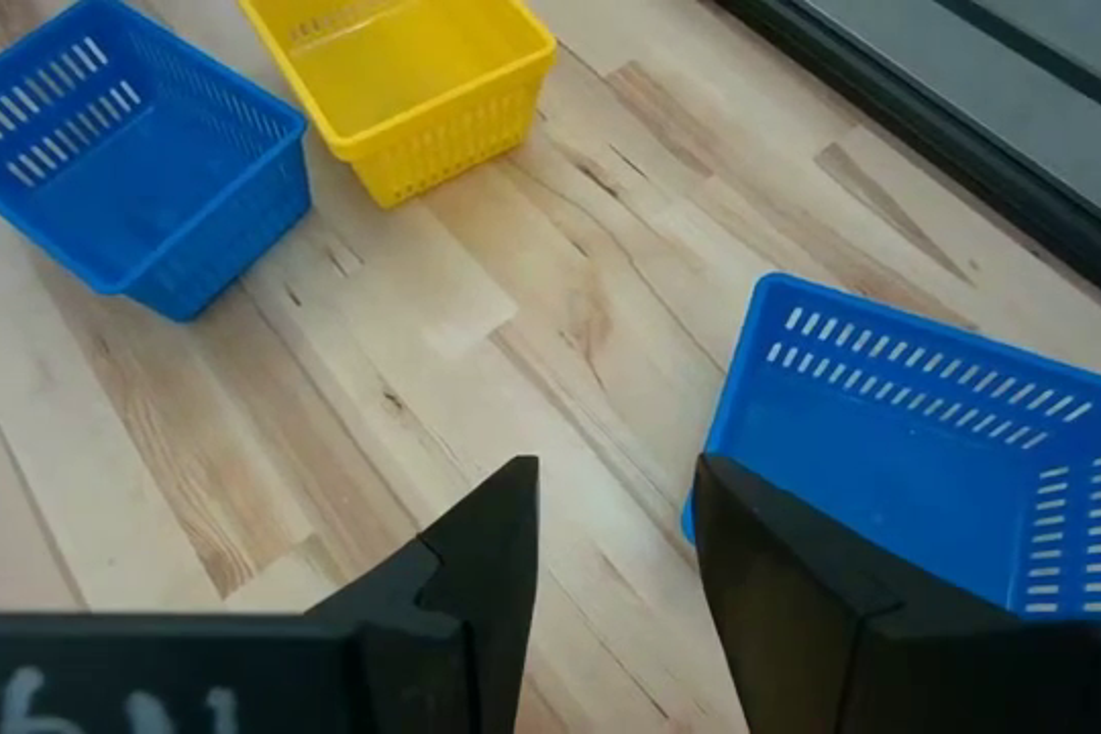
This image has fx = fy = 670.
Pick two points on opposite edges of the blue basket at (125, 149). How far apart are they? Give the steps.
Physical size ≈ 15.7 cm
Edge pixels: (7, 50), (261, 254)
Size in pixels = √((261 - 7)² + (254 - 50)²) = 326 px
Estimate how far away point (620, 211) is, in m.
0.35
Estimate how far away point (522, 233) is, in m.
0.34
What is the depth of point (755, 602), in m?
0.08
